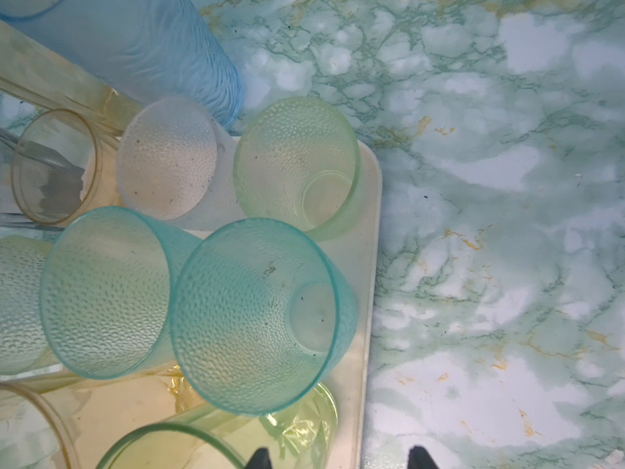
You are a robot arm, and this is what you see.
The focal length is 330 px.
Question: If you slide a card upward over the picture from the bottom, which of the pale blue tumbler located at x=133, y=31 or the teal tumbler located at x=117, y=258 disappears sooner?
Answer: the teal tumbler

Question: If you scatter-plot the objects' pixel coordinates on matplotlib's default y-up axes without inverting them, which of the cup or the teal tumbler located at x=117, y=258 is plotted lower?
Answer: the cup

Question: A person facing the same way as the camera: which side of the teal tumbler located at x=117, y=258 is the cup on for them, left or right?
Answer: right

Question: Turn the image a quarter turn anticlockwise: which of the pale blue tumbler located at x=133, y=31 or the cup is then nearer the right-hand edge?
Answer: the cup

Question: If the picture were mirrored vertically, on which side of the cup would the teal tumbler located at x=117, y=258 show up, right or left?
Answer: left

